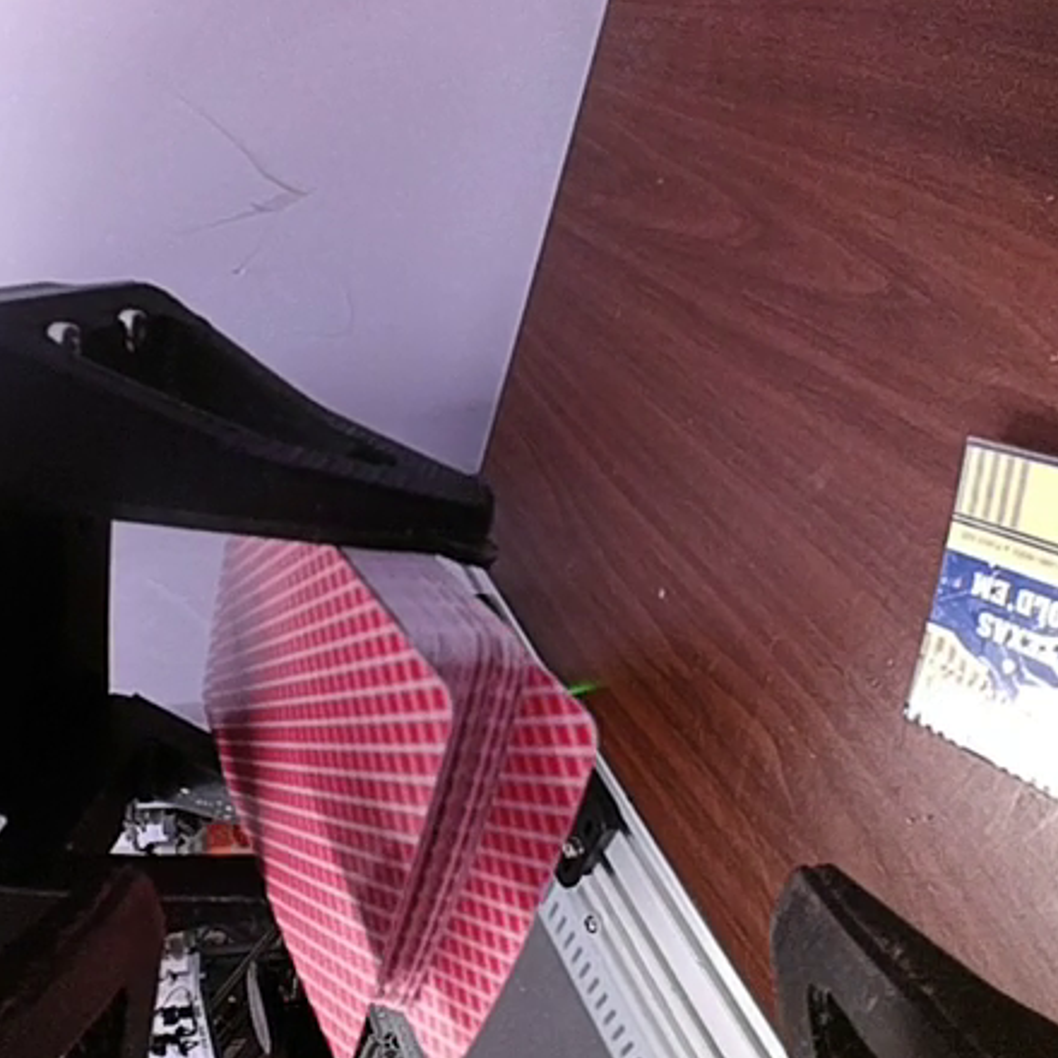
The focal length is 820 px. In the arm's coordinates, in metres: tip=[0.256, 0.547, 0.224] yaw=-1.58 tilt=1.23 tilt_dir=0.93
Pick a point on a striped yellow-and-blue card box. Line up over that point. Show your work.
Striped yellow-and-blue card box: pixel (1054, 547)
Spot straight below the gripper: (467, 928)
Gap right in the image: about -0.011 m, after correcting for the viewing angle (in raw pixels, the point is right of the landing spot)
Gap up in the image: about 0.052 m
Image right, in the arm's axes = (cos(yaw), sin(yaw)) = (cos(-1.58), sin(-1.58)) = (-0.009, -1.000)
Image up, in the arm's axes = (-sin(yaw), cos(yaw)) = (1.000, -0.009)
Move = gap right * image right + gap up * image up = -0.011 * (-0.009, -1.000) + 0.052 * (1.000, -0.009) = (0.052, 0.011) m
New position = tip + move = (0.256, 0.547) + (0.052, 0.011) = (0.308, 0.558) m
Length of the move = sqrt(0.052^2 + 0.011^2) = 0.053 m
Lined up to begin with (within 0.02 m)? 0.053 >= 0.02, so no
